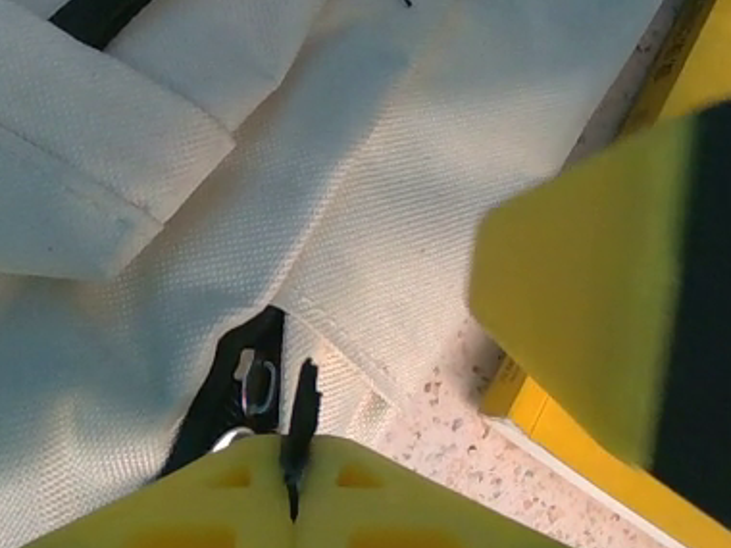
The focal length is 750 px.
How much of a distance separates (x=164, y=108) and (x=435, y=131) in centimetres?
6.2

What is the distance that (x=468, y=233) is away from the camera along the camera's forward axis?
0.164 metres

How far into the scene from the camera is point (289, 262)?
13.8 centimetres

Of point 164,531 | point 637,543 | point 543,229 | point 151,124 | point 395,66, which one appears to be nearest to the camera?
point 164,531

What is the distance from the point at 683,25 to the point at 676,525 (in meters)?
0.141

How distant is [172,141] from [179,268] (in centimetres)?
2.3

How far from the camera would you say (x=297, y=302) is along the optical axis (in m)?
0.143

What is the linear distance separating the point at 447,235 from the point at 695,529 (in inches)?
4.19

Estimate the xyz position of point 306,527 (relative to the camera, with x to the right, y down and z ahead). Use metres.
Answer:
(-0.006, 0.023, 0.070)

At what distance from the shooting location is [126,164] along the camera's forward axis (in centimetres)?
12.3

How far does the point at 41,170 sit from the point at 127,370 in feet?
0.126

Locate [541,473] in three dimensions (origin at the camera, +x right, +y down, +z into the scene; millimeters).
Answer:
(47, 54, 216)

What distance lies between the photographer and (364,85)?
5.92 inches

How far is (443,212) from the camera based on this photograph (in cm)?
16.1

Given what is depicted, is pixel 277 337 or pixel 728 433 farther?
pixel 277 337

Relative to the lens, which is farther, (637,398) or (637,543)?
(637,543)

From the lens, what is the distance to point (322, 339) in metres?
0.146

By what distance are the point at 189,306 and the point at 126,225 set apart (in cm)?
1.9

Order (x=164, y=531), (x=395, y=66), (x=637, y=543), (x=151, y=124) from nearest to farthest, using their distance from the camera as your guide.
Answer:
(x=164, y=531) < (x=151, y=124) < (x=395, y=66) < (x=637, y=543)

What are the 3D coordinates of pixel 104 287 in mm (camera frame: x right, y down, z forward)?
(-48, 3, 133)

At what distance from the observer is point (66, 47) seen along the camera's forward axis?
0.119 metres

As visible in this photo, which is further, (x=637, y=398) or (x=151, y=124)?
(x=151, y=124)

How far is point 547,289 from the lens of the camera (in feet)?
0.295
